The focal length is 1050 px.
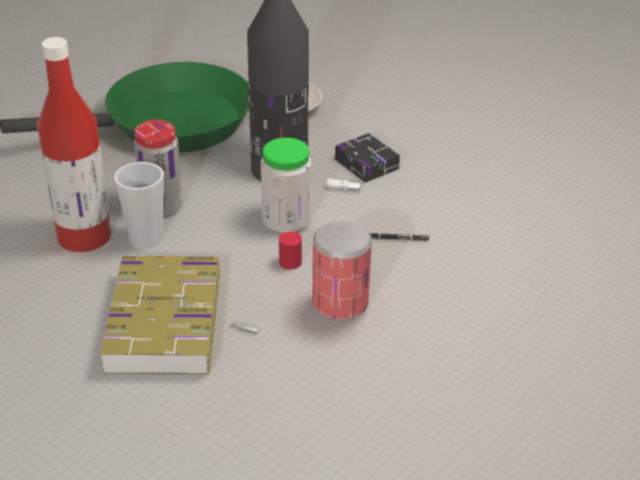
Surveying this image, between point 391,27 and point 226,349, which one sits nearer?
point 226,349

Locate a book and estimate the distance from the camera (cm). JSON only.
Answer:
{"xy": [162, 316], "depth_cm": 130.2}

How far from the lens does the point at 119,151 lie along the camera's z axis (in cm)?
165.5

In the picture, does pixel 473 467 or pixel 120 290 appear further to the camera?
pixel 120 290

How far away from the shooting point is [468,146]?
66.19 inches

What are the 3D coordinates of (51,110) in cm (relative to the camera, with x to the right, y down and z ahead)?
(-34.1, -16.4, 133.2)

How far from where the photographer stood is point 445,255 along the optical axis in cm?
145.9

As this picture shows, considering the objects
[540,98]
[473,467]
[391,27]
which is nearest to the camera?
[473,467]

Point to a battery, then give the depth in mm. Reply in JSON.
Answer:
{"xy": [343, 185], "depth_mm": 1571}

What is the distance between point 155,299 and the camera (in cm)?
132.7

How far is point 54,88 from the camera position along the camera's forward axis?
1.321m

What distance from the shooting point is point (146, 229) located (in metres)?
1.436

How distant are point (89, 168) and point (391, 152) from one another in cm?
47.6

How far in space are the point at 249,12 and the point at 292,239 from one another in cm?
78.5

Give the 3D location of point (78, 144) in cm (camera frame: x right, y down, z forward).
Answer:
(-31.1, -12.3, 135.1)

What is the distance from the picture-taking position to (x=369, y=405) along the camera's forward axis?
4.045 ft

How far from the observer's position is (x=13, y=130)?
5.207ft

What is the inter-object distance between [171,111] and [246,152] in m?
0.175

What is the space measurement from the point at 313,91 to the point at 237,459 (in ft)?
2.594
